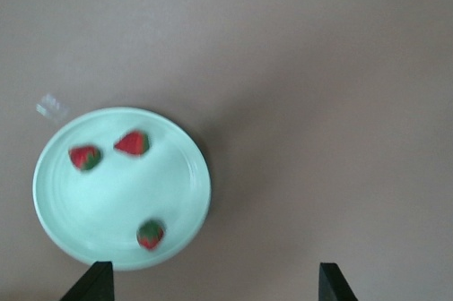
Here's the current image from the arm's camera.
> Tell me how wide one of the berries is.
32 millimetres
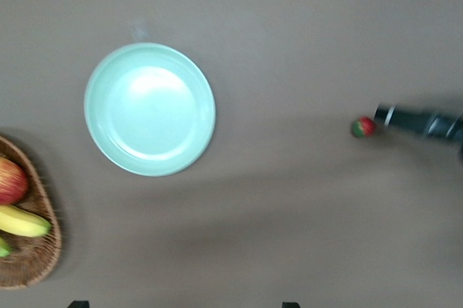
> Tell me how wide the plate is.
206 millimetres
